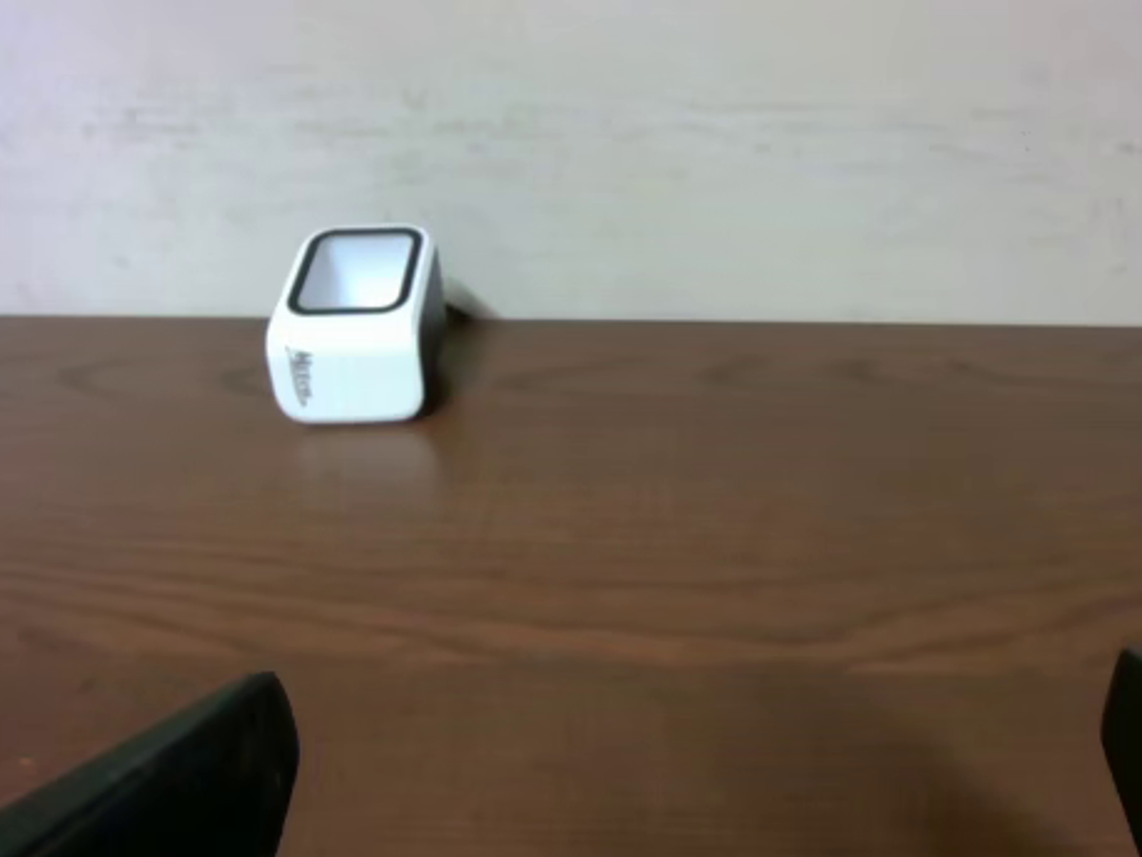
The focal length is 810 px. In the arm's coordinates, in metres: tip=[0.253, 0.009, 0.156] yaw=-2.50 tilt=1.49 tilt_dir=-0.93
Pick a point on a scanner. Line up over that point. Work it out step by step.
Scanner: at (350, 328)
Going straight down, the gripper lands: below the picture
Offset right in the picture ≈ -0.192 m
Offset up in the picture ≈ 0.362 m
Picture right, in the arm's axes = (cos(yaw), sin(yaw)) = (cos(-2.50), sin(-2.50)) = (-0.801, -0.598)
Picture up, in the arm's axes = (-sin(yaw), cos(yaw)) = (0.598, -0.801)
Move = offset right × picture right + offset up × picture up = -0.192 × (-0.801, -0.598) + 0.362 × (0.598, -0.801) = (0.370, -0.175) m
New position = tip + move = (0.253, 0.009) + (0.370, -0.175) = (0.623, -0.166) m
Distance to move = √(0.370² + (-0.175)²) = 0.409 m
Lined up to begin with (within 0.02 m)? 0.409 ≥ 0.02, so no
